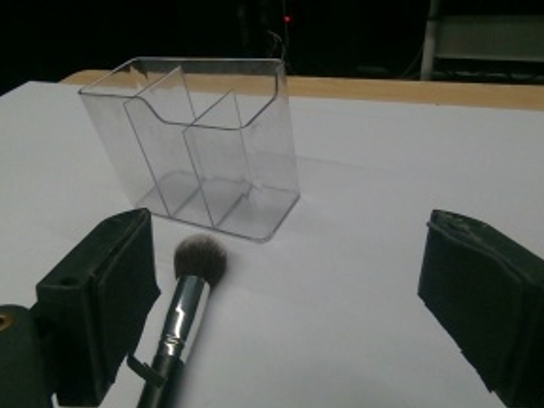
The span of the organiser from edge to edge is 132 millimetres.
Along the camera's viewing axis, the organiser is 239 millimetres out.
